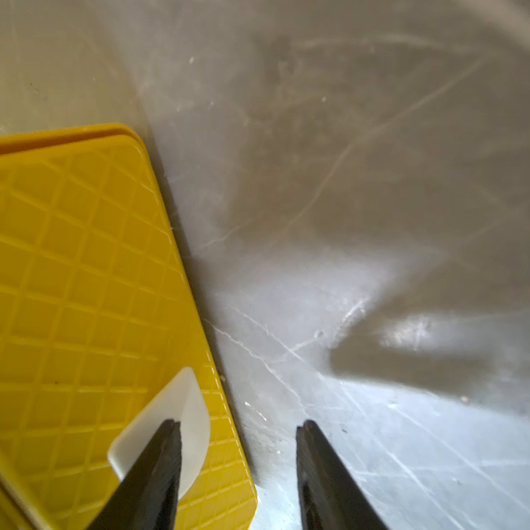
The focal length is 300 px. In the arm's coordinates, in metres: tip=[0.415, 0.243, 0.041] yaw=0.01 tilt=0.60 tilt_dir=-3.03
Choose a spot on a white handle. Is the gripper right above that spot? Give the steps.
White handle: pixel (190, 394)
Spot straight below the gripper: (276, 370)
Error right in the image ≈ -0.022 m
Error up in the image ≈ -0.001 m
Image right, in the arm's axes = (cos(yaw), sin(yaw)) = (cos(0.01), sin(0.01)) = (1.000, 0.010)
Image up, in the arm's axes = (-sin(yaw), cos(yaw)) = (-0.010, 1.000)
Move = error right × image right + error up × image up = -0.022 × (1.000, 0.010) + (-0.001) × (-0.010, 1.000) = (-0.022, -0.001) m
New position = tip + move = (0.415, 0.243) + (-0.022, -0.001) = (0.393, 0.242) m
Distance to move = √((-0.022)² + (-0.001)²) = 0.022 m
Lined up (within 0.02 m)? 0.022 ≥ 0.02, so no
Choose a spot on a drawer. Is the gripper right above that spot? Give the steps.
Drawer: pixel (30, 275)
Spot straight below the gripper: (276, 370)
Error right in the image ≈ -0.044 m
Error up in the image ≈ 0.052 m
Image right, in the arm's axes = (cos(yaw), sin(yaw)) = (cos(0.01), sin(0.01)) = (1.000, 0.010)
Image up, in the arm's axes = (-sin(yaw), cos(yaw)) = (-0.010, 1.000)
Move = error right × image right + error up × image up = -0.044 × (1.000, 0.010) + 0.052 × (-0.010, 1.000) = (-0.045, 0.052) m
New position = tip + move = (0.415, 0.243) + (-0.045, 0.052) = (0.370, 0.295) m
Distance to move = √((-0.045)² + 0.052²) = 0.069 m
Lined up (within 0.02 m)? 0.069 ≥ 0.02, so no
